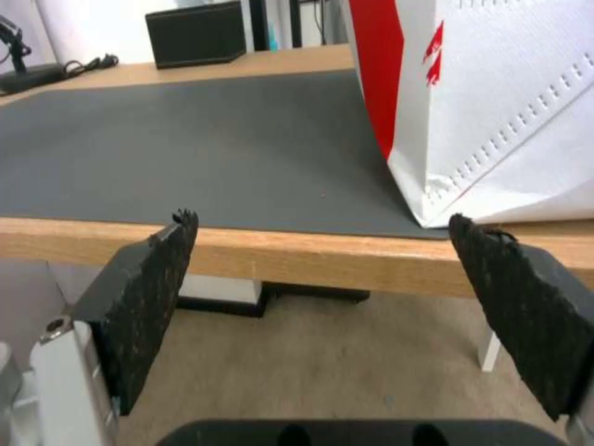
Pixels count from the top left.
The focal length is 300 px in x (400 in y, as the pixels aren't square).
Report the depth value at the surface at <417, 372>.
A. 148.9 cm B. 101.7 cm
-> B
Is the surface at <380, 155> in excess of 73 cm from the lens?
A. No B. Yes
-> A
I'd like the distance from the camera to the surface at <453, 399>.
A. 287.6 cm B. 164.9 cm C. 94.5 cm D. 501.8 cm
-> C
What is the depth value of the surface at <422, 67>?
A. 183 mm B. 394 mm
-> A
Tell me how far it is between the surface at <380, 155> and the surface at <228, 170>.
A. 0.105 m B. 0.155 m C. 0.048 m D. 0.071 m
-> B
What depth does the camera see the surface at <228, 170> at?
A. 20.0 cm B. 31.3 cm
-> B
